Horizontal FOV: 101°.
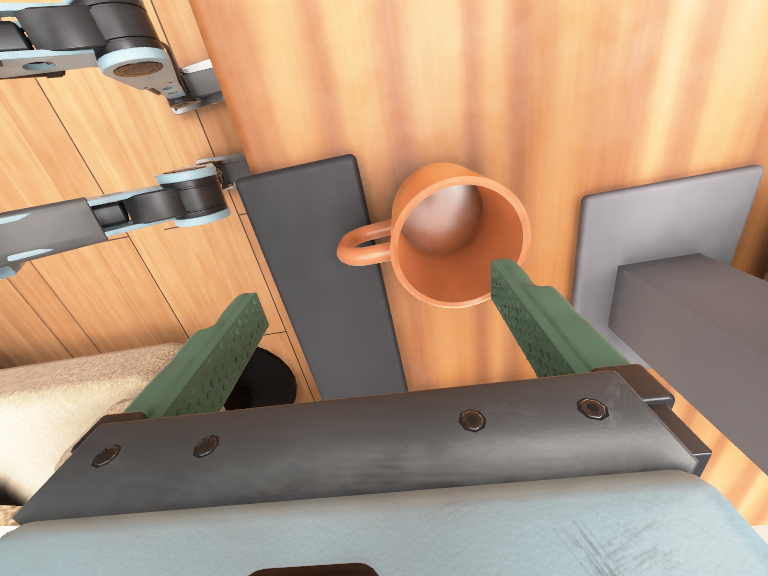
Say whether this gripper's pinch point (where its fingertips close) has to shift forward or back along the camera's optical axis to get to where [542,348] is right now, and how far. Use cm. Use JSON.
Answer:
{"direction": "back", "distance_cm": 5.5}

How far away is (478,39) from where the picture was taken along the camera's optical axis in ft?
0.634

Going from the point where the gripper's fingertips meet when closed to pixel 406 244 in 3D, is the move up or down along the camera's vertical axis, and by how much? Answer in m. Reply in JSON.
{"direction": "up", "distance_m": 0.036}

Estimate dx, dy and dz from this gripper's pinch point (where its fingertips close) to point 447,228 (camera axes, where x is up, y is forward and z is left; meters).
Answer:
(0.049, 0.090, -0.054)

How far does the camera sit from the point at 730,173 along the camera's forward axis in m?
0.219

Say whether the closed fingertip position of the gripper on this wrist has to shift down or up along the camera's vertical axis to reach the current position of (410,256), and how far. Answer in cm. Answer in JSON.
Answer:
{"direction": "up", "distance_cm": 2.6}

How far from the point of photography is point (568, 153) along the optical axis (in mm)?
223

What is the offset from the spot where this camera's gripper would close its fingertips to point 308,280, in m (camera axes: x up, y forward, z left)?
(0.009, 0.106, 0.057)

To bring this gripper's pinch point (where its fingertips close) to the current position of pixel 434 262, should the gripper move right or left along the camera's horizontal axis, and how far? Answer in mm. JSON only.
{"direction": "right", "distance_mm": 43}

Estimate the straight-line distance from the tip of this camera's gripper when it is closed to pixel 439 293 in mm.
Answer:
59

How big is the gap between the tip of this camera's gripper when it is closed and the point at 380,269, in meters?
0.106

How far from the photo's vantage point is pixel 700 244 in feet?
0.796

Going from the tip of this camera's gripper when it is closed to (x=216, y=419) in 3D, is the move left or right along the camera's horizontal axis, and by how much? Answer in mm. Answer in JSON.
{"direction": "left", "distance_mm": 30}

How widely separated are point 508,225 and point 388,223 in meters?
0.081

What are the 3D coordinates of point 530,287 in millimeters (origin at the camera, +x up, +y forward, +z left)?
(0, 116, -54)

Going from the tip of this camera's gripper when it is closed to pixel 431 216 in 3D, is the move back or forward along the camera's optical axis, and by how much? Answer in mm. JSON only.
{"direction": "forward", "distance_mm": 86}

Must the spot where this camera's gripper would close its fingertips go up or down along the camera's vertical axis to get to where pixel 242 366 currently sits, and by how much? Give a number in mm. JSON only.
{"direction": "down", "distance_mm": 29}

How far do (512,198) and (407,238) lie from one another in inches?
3.95

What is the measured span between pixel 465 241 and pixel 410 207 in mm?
101

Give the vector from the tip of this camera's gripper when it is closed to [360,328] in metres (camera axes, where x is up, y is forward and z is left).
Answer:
(-0.033, 0.127, 0.016)
